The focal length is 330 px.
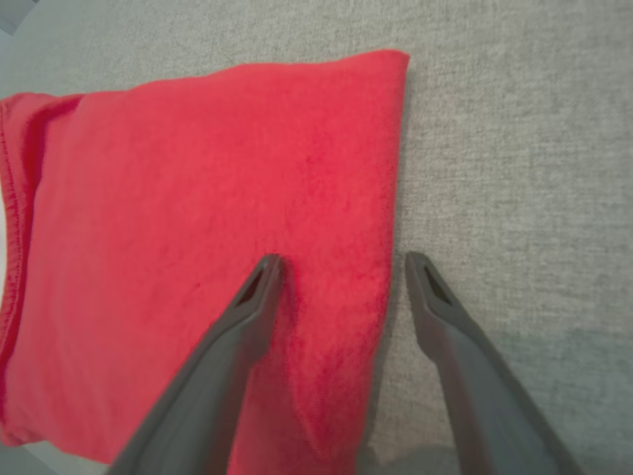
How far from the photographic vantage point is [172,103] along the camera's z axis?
0.164 metres

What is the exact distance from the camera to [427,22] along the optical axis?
12.2 cm

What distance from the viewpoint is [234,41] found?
179mm

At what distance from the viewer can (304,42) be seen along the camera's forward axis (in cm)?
15.7

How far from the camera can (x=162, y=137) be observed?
16.1cm

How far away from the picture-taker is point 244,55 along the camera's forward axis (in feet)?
0.585

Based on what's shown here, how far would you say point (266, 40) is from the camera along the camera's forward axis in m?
0.170

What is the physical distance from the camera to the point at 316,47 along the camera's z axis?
0.152m
